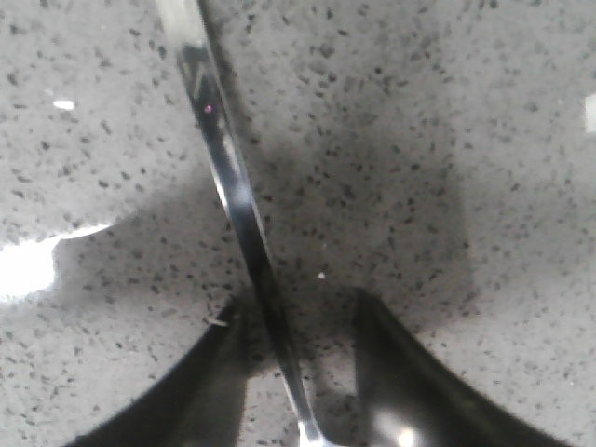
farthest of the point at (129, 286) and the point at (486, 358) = The point at (486, 358)
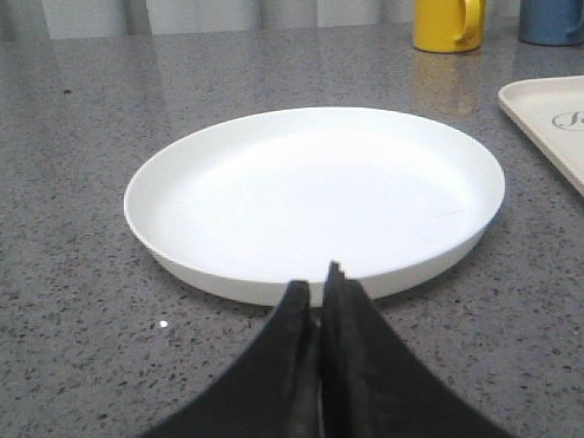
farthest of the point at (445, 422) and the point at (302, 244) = The point at (302, 244)
